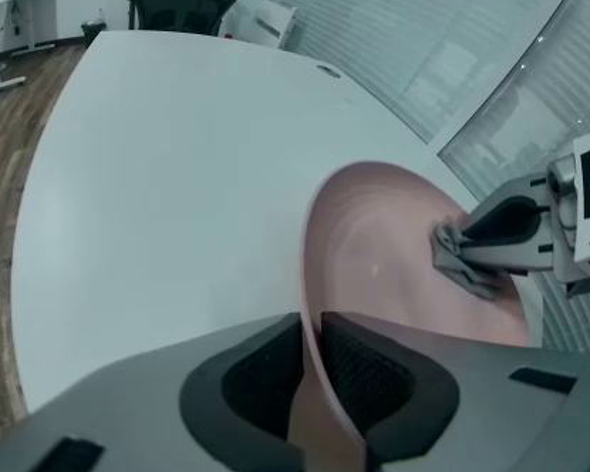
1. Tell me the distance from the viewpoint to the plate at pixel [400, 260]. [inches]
7 inches
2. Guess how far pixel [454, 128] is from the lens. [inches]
14 inches
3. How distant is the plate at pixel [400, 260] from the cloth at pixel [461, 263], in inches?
3 inches
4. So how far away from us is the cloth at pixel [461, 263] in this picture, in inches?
7 inches
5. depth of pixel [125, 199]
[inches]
5 inches
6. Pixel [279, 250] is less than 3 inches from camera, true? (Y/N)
N
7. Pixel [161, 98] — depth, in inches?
7 inches
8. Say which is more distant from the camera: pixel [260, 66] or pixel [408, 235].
pixel [260, 66]
